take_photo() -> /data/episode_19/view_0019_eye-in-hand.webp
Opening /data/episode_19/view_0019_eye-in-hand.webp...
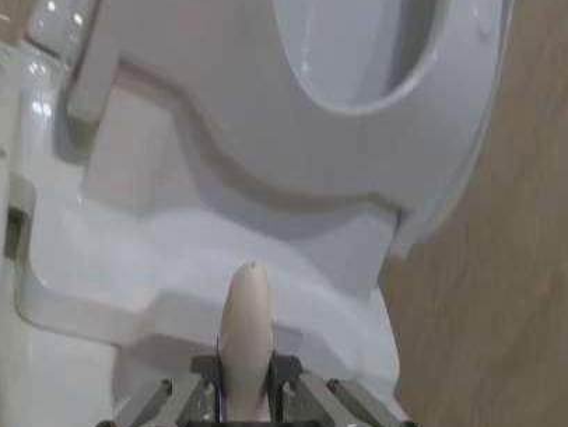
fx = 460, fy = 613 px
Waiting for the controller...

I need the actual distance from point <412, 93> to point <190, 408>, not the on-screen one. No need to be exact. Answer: 0.35 metres.
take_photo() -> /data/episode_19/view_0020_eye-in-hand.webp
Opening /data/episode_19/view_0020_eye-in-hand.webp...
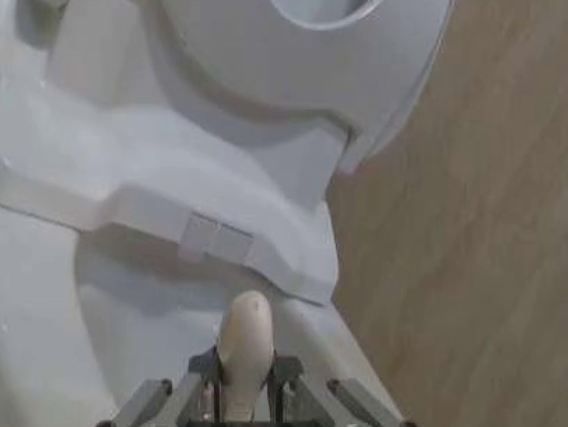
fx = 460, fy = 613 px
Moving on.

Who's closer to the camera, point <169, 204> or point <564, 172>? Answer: Point <169, 204>.
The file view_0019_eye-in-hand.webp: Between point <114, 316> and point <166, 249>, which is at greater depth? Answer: Point <166, 249>.
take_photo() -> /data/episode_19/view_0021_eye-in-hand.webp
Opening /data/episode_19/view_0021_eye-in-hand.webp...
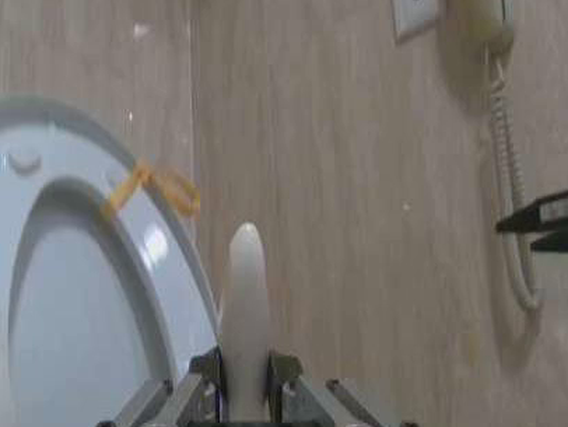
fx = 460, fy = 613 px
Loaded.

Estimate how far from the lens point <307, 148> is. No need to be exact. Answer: 0.96 metres.
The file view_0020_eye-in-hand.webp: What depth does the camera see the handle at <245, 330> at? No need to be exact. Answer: 0.18 metres.
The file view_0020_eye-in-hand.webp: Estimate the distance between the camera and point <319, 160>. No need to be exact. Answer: 0.52 metres.
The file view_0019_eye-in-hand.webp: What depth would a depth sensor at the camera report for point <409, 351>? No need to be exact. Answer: 0.85 metres.
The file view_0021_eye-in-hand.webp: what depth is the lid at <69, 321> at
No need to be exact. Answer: 0.51 metres.
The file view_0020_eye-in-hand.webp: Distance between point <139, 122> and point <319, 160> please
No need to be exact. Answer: 0.21 metres.
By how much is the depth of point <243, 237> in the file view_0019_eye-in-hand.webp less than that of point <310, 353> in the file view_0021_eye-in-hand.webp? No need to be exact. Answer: 0.47 metres.
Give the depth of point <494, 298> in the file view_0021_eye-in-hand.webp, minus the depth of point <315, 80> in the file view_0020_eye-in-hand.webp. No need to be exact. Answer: 0.27 metres.
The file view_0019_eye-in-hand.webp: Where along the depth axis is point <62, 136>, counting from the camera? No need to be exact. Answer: 0.33 metres.
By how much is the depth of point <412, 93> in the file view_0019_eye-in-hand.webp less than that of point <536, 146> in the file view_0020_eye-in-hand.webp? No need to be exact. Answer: 0.29 metres.
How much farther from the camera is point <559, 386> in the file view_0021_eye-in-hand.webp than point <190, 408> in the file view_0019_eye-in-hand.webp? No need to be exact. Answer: 0.52 metres.
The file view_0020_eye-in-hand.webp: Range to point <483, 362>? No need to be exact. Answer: 0.71 metres.
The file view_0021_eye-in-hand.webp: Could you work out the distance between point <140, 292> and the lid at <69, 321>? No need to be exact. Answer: 0.10 metres.
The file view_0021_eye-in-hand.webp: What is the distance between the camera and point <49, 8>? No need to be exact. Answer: 0.83 metres.
